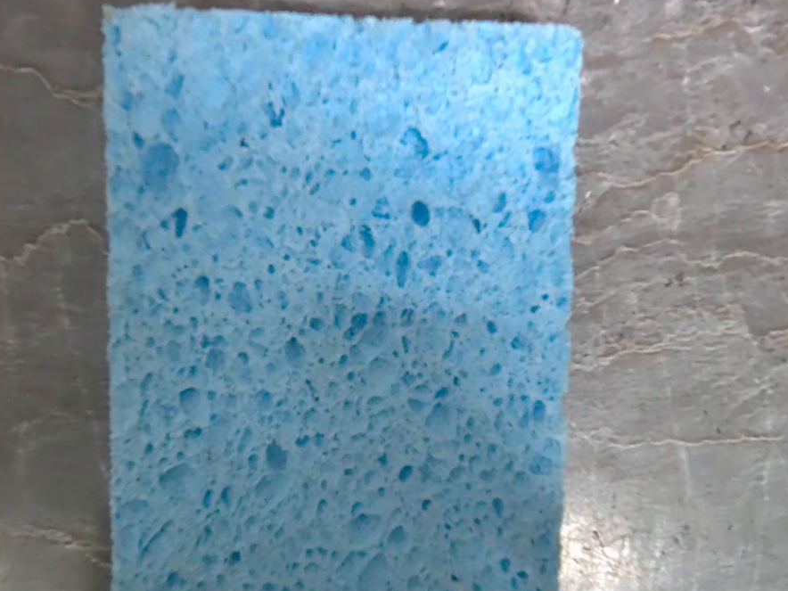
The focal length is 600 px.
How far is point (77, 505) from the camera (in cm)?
10.8
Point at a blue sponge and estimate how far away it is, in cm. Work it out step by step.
Pixel: (342, 162)
Edges: (111, 404), (561, 404)
Apparent size = 561 − 111 = 450 px
True size ≈ 7.3 cm
Distance = focal length × true size / apparent size = 600 × 7.3 / 450 = 9.7 cm
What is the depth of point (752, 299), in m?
0.118
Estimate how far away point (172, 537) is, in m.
0.097
